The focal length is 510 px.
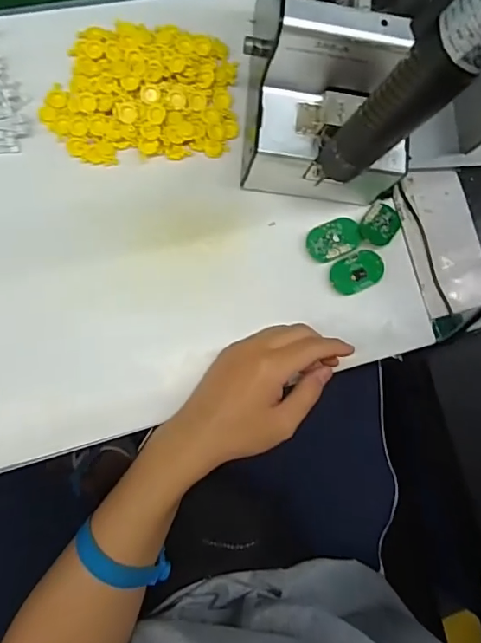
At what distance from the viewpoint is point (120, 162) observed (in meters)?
0.45

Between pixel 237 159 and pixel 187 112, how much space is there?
2.37 inches

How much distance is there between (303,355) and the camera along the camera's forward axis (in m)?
0.39

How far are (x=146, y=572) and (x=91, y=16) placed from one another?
0.50 metres

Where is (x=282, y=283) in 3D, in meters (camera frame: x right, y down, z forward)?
(0.038, -0.034, 0.454)

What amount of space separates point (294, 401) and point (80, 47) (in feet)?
1.18

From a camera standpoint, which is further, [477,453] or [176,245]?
[477,453]

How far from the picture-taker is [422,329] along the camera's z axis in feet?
1.56

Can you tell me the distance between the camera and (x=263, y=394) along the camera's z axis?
37.9 centimetres

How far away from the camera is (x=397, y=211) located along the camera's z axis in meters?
0.49

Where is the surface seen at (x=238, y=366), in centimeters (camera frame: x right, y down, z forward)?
(-0.2, 3.5, 39.3)

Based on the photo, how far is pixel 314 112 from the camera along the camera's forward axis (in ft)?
1.29

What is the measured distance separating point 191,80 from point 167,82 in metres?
0.02

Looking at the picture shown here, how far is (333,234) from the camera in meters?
0.46

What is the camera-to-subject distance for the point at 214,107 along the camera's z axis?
1.519 feet

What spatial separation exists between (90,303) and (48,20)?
263mm

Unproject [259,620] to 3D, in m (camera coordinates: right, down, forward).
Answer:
(0.016, 0.259, 0.440)

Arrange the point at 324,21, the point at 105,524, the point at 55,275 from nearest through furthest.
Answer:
the point at 324,21
the point at 105,524
the point at 55,275

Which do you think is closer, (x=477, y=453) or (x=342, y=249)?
(x=342, y=249)

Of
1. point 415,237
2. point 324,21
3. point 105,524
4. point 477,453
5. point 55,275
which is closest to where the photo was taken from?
point 324,21

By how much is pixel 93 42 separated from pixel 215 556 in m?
0.50

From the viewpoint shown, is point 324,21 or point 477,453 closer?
point 324,21

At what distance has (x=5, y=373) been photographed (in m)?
0.41
